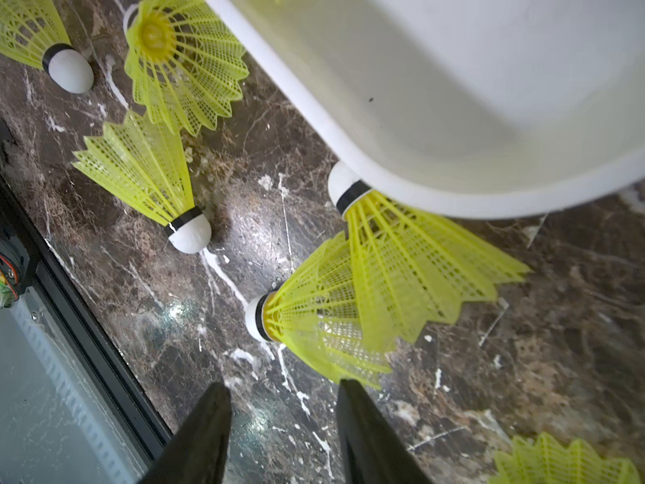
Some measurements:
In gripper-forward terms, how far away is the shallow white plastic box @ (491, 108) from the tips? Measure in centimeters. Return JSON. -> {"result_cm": 6.3}
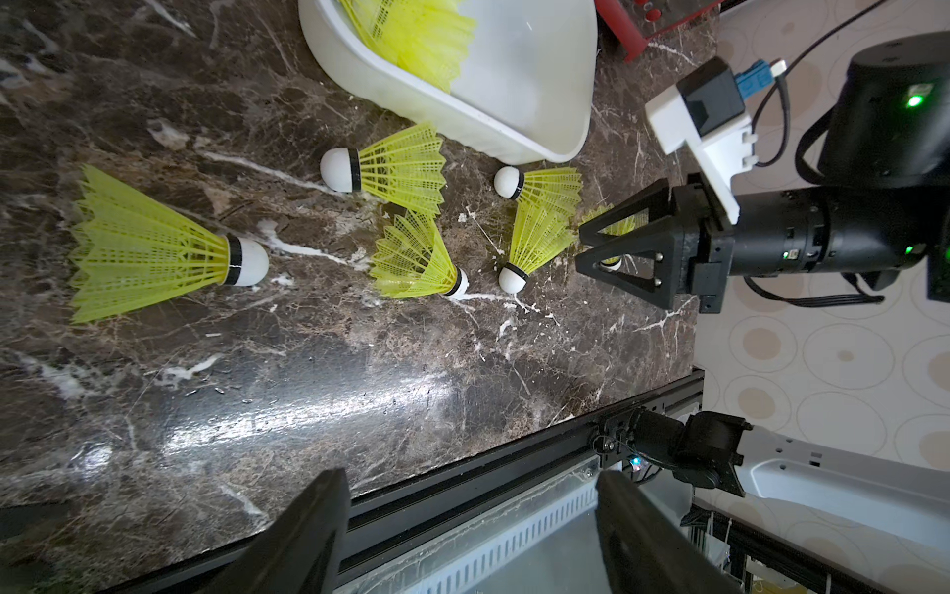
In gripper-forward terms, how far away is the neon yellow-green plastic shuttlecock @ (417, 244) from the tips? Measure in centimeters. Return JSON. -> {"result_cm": 20.0}
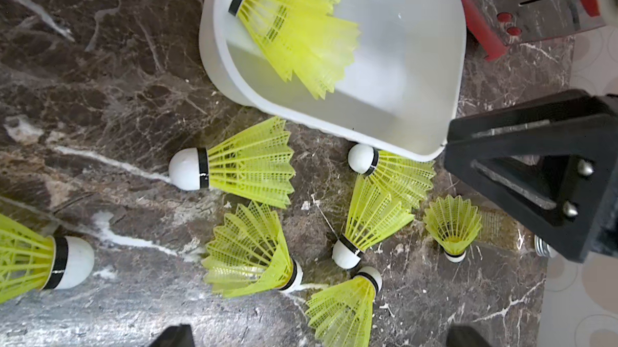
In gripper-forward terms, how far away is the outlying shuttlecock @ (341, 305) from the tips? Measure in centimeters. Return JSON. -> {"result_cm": 15.3}
